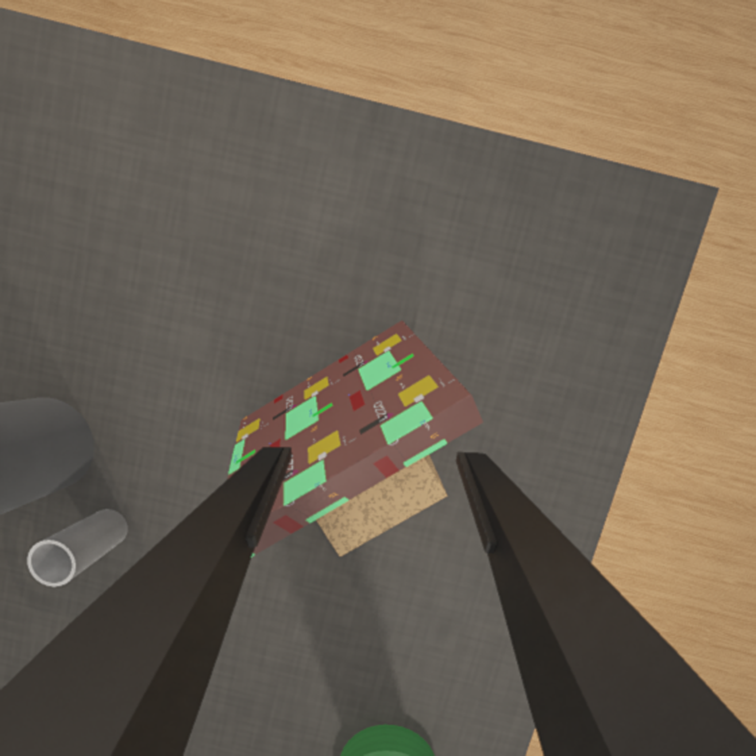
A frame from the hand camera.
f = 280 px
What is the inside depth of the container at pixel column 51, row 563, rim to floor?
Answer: 3 cm.
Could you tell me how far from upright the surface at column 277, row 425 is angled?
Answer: 31°.
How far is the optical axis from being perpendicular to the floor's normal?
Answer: 85°.
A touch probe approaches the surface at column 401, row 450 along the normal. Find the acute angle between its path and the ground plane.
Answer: 59°.
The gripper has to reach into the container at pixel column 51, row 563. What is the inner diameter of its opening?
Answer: 3 cm.
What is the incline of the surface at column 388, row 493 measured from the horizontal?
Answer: 0°.
